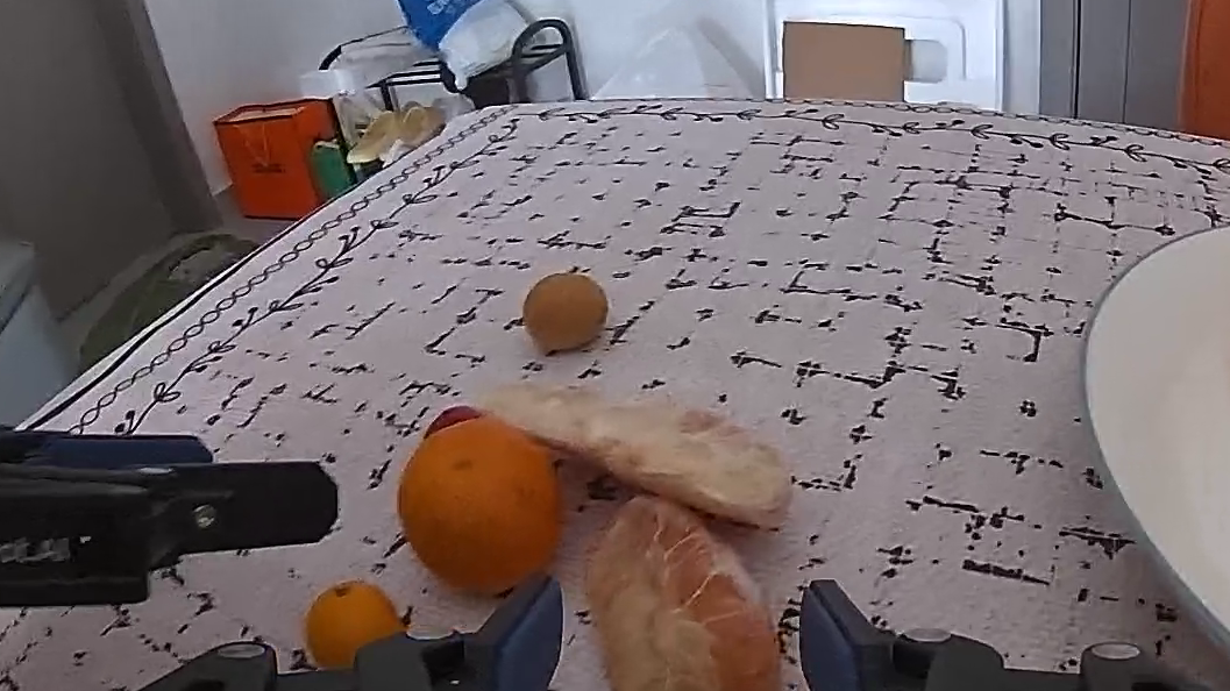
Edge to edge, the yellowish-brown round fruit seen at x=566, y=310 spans 28 millimetres.
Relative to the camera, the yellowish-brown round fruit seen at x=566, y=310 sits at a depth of 278 millimetres.
